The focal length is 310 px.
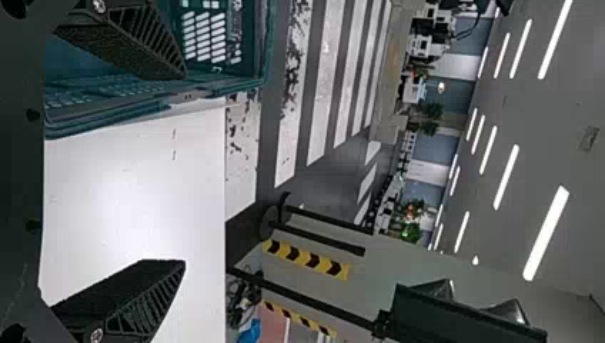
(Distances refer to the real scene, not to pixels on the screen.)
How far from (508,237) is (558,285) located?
177.2cm

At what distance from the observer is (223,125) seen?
626mm

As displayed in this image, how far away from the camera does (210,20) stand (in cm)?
43.8

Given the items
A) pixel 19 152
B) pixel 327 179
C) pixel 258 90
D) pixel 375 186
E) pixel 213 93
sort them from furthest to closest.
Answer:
1. pixel 375 186
2. pixel 327 179
3. pixel 258 90
4. pixel 213 93
5. pixel 19 152

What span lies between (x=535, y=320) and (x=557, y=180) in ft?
7.162

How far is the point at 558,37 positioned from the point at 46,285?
6.530 meters

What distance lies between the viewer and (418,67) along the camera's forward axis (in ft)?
29.772

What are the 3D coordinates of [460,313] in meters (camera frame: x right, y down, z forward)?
(0.803, 0.733, 1.565)

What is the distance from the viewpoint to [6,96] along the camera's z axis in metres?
0.117

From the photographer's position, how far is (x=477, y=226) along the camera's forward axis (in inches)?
266.43

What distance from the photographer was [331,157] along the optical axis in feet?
13.800

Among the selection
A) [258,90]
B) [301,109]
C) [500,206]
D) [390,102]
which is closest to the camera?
[258,90]

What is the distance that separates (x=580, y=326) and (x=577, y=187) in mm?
1578

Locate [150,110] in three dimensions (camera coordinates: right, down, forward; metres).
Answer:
(-0.133, -0.052, 0.269)

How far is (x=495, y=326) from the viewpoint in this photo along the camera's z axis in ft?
4.948

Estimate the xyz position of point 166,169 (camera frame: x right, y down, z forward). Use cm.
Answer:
(-22.7, -0.1, 51.3)

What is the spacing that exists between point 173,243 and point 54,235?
0.216 metres

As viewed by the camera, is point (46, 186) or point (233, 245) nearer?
point (46, 186)

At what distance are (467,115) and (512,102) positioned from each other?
6594 mm

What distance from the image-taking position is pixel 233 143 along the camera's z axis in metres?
2.001

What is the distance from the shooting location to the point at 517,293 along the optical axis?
245.8cm

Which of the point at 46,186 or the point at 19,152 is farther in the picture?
the point at 46,186
